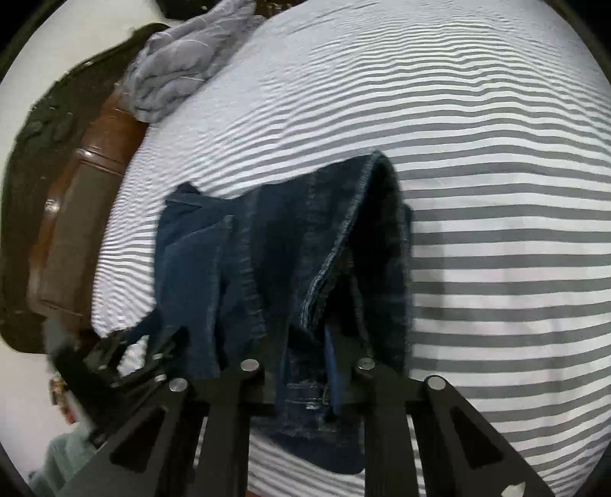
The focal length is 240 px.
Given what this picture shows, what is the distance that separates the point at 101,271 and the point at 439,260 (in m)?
1.159

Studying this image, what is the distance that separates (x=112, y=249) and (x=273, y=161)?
0.794m

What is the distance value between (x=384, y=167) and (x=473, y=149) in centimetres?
9.8

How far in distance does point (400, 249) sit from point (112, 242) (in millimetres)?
990

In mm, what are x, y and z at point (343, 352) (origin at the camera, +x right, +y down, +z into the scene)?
(17, 39, 93)

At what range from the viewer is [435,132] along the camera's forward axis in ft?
0.564

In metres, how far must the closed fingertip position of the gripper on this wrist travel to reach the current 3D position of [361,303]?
0.044

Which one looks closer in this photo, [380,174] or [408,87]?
[380,174]

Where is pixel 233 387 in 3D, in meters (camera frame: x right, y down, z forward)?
(-0.024, 0.044, 0.070)

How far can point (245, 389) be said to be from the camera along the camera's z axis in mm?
72

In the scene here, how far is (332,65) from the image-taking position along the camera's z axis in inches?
10.93

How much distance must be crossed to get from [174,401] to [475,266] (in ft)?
0.612

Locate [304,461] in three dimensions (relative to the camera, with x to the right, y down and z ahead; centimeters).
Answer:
(0.1, 18.8, 16.0)

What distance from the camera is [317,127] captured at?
0.251 meters

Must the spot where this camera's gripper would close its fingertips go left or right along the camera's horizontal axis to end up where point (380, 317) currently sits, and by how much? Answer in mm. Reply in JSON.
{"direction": "right", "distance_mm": 50}

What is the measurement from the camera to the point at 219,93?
0.495 meters

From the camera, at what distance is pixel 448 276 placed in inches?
5.70

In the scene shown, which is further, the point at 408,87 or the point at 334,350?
the point at 408,87

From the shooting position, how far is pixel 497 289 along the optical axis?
4.80 inches

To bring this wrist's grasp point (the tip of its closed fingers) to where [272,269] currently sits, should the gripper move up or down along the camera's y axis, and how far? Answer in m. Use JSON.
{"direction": "up", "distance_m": 0.028}

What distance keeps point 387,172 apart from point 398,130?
0.293 feet

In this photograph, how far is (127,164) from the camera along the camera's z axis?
2.858 feet

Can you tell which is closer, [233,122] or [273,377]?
[273,377]

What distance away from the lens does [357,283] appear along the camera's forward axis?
0.507 ft

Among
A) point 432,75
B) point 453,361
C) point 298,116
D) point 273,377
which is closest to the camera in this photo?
point 273,377

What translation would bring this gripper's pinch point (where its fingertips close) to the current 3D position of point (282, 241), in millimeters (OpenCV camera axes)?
(-18, -51, 64)

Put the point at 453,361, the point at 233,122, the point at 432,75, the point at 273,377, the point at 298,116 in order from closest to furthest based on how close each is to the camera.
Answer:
the point at 273,377 → the point at 453,361 → the point at 432,75 → the point at 298,116 → the point at 233,122
